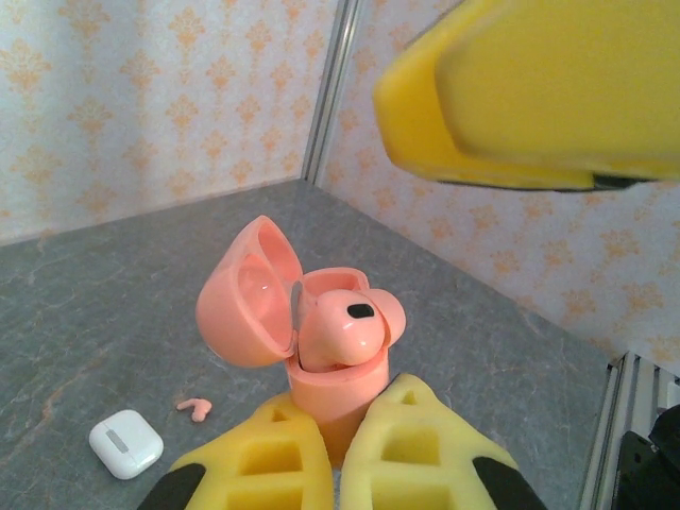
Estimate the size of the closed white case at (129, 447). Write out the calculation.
True size ≈ 5.8 cm
Edges: (107, 417), (146, 469)
Apparent size = √((146 − 107)² + (469 − 417)²) = 65 px
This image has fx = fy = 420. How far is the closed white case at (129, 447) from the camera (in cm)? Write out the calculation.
Depth = focal length × true size / apparent size = 420 × 5.8 / 65 = 37.5 cm
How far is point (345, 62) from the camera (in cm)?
86.1
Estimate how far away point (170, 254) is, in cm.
61.8
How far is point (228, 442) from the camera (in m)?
0.072
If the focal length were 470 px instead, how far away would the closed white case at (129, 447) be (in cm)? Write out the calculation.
Depth = focal length × true size / apparent size = 470 × 5.8 / 65 = 41.9 cm
